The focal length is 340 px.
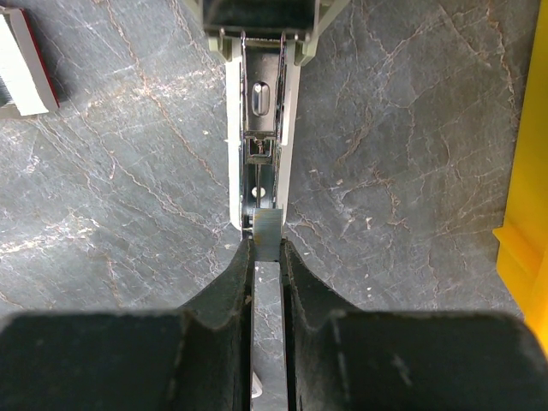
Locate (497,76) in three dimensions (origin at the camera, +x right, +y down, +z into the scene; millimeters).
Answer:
(98, -56, 144)

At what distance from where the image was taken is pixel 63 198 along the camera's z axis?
180mm

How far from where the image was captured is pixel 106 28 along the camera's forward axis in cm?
13.2

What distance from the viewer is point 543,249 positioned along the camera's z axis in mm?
148

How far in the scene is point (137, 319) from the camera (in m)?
0.034

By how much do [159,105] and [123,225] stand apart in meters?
0.078

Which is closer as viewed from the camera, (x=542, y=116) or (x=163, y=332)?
(x=163, y=332)

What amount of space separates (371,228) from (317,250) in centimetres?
3.5

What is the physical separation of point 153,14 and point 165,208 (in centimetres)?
9.5

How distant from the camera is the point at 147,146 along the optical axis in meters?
0.163

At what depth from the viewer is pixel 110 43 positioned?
0.443ft

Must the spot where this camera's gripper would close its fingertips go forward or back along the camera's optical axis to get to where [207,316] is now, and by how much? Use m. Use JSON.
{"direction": "back", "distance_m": 0.079}

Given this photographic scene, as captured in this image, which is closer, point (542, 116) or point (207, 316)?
point (207, 316)

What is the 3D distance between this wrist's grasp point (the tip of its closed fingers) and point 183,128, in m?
0.068

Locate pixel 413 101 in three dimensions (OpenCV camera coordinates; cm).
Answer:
(6.4, -4.7, 15.0)

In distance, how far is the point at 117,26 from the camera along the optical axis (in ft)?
0.431

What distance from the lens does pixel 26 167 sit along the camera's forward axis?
16.9 cm

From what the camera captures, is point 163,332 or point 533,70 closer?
point 163,332

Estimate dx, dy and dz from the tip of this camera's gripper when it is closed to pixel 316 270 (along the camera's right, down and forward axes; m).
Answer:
(0.030, 0.023, 0.065)

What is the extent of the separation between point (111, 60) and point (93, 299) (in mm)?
166

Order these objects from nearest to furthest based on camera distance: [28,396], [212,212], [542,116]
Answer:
[28,396] → [542,116] → [212,212]

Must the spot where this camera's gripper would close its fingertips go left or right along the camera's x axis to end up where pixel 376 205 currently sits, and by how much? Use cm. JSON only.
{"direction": "right", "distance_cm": 6.0}

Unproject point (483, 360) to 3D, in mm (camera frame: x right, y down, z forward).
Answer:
(20, 15, 31)

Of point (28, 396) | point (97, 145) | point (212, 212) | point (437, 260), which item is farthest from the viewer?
point (437, 260)

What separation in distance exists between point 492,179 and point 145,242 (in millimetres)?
197

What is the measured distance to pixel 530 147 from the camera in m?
0.147

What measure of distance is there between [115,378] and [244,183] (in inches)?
4.02
